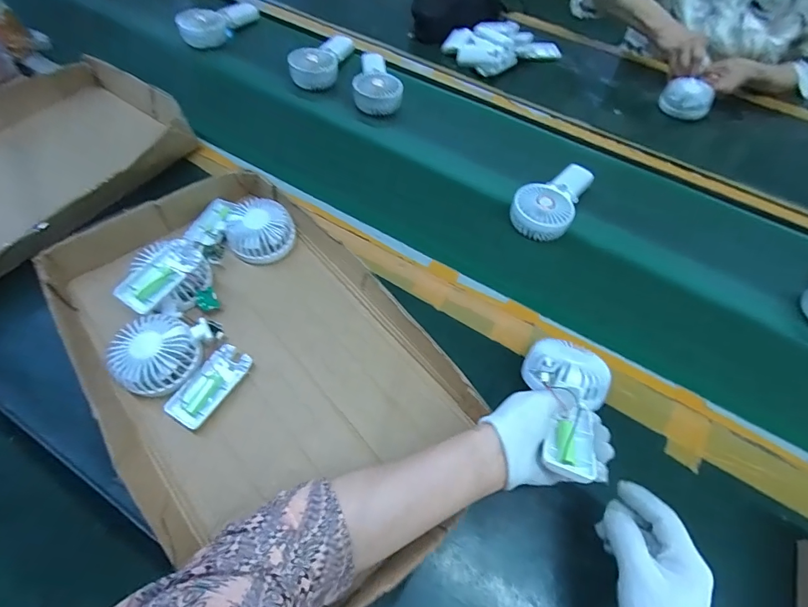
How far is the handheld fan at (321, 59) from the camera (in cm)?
84.9
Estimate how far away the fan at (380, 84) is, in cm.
82.7
